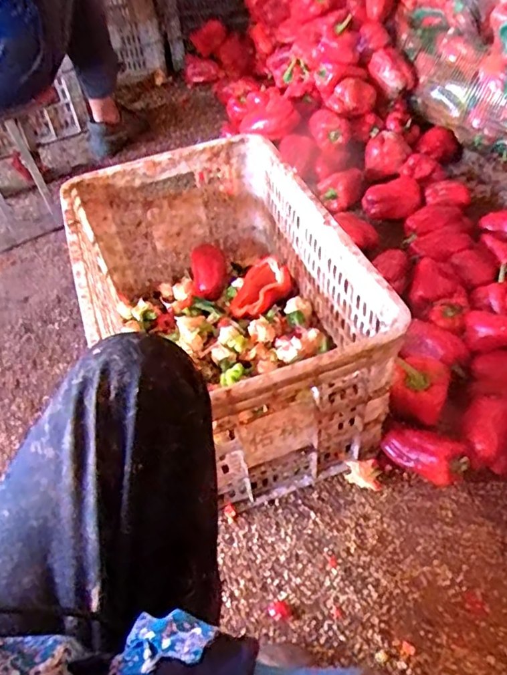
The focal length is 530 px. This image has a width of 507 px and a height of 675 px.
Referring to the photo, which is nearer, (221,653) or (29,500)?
(221,653)

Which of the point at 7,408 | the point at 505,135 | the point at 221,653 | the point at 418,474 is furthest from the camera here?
the point at 505,135

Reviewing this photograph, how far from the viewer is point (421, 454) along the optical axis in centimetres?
77.1

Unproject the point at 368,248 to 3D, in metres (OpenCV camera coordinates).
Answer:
(0.236, -0.183, 1.081)

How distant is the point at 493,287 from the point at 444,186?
32.3 centimetres

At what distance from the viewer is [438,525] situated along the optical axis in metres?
0.72

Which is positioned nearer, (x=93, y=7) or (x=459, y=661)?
(x=459, y=661)

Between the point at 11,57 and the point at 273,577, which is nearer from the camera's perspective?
the point at 273,577

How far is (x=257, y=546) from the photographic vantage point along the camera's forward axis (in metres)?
0.72

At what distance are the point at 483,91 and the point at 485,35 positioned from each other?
11.0 cm

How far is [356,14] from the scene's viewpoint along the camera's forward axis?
1.30 m

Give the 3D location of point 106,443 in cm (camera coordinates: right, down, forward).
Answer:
(-11.6, 8.3, 41.5)

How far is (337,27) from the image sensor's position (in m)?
1.30

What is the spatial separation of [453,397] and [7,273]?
101.3 centimetres

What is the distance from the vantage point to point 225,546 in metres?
0.73

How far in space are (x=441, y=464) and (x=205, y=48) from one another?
1464 mm

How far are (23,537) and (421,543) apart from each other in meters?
0.53

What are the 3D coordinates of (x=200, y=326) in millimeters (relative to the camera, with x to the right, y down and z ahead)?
(-86, -18, 870)

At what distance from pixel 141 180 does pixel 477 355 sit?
1.995 feet

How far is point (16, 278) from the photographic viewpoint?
1.26 meters

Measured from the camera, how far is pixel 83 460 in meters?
0.40

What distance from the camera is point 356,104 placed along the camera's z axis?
1239 mm

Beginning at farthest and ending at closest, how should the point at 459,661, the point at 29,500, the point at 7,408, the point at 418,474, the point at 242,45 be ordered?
the point at 242,45
the point at 7,408
the point at 418,474
the point at 459,661
the point at 29,500
